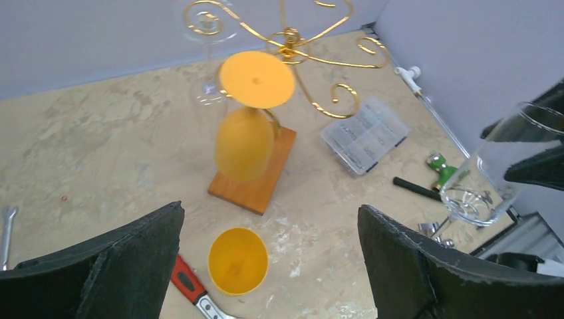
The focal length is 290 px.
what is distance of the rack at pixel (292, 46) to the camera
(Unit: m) Roughly 0.350 metres.
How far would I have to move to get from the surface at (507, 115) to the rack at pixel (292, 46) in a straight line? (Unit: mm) Roughly 238 millimetres.
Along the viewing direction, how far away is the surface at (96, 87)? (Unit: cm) Roughly 63.9 centimetres.
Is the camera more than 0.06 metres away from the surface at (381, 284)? Yes.
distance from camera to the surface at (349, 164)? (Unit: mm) Roughly 644 millimetres.
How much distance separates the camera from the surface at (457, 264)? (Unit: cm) Roughly 7.3 centimetres.
